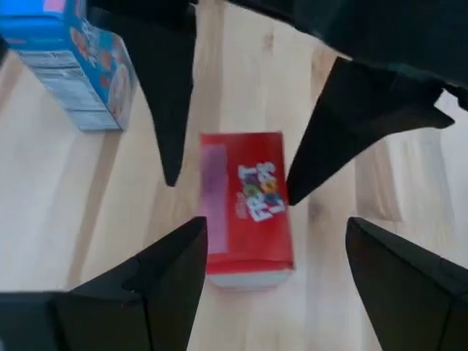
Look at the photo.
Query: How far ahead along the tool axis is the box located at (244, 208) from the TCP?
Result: 4.0 centimetres
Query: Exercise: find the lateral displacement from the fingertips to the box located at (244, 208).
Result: left 1.4 centimetres
